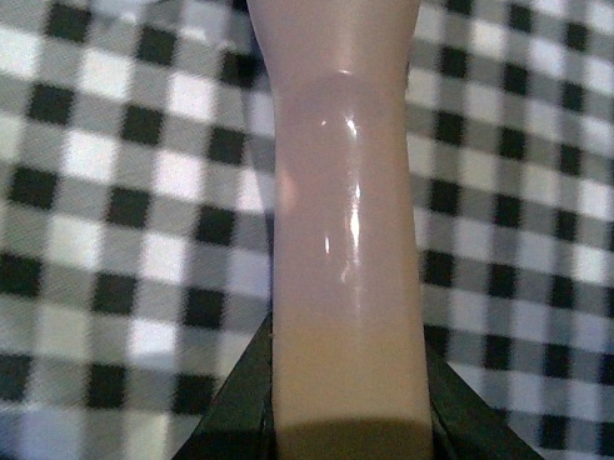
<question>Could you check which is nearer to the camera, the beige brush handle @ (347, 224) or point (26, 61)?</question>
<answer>The beige brush handle @ (347, 224).</answer>
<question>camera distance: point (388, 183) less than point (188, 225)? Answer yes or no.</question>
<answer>Yes.</answer>
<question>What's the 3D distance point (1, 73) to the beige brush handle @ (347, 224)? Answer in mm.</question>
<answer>90 mm.</answer>
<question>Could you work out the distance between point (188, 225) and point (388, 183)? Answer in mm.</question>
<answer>58 mm.</answer>
